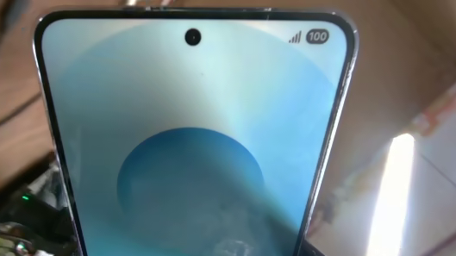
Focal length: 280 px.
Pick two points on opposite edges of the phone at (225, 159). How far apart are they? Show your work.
True size: about 7.0 cm
Edges: (59, 159), (326, 159)
Size in the image = 326 - 59 = 267 px
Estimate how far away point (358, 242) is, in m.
2.323
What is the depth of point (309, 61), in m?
0.063
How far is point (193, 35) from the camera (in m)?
0.061
